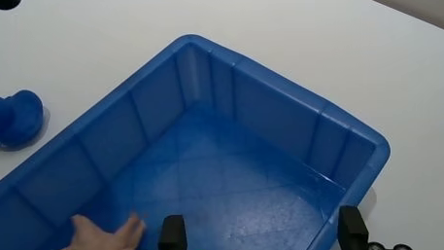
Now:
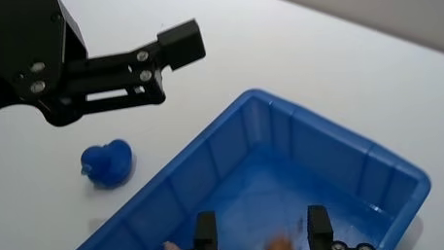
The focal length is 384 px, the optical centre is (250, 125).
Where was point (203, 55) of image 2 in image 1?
out of view
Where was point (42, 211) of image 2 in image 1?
out of view
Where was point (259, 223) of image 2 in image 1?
[193, 193]
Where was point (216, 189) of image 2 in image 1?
[143, 152]
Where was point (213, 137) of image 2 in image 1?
[138, 89]
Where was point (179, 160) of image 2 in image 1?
[92, 116]
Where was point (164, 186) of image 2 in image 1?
[72, 146]
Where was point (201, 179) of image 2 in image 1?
[124, 140]
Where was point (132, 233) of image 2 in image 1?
[29, 204]
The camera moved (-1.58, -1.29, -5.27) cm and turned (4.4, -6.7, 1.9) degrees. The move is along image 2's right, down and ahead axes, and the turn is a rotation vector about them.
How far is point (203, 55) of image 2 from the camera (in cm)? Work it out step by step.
Same point in image 1: out of view, so can't triangulate
Depth ≈ 17.0 cm
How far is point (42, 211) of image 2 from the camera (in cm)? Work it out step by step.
Same point in image 1: out of view, so can't triangulate
Depth ≈ 38.9 cm
